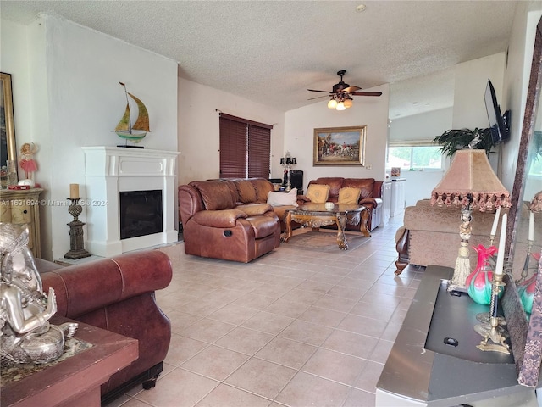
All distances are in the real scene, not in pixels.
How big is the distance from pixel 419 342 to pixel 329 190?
18.9 ft

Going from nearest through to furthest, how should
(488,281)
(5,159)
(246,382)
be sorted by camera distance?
(488,281) → (246,382) → (5,159)

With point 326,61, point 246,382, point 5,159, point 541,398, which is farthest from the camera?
point 326,61

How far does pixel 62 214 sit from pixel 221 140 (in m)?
3.20

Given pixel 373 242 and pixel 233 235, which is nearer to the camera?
pixel 233 235

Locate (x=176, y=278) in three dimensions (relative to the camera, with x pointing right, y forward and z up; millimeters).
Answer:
(-963, 3350, -764)

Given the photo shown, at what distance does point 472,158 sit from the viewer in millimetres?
1601

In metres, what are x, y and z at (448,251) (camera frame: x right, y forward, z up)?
(1.76, 3.26, -0.48)

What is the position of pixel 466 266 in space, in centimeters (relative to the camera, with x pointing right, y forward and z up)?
(97, 164, -31)

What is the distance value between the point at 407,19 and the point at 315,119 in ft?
12.3

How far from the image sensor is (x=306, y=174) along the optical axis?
8.01 meters

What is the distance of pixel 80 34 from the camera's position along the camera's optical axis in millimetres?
3400

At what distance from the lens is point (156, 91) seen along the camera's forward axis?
428 centimetres

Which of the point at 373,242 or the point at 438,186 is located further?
the point at 373,242

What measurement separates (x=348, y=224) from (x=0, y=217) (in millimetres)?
4852

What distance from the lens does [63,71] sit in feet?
10.8

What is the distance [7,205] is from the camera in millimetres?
3021

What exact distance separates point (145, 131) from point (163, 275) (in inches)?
111

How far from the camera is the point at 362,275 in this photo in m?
3.51

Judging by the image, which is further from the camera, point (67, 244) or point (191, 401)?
point (67, 244)

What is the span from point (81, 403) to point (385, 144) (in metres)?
7.09

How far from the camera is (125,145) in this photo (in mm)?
3891

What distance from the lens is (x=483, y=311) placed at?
4.56 ft
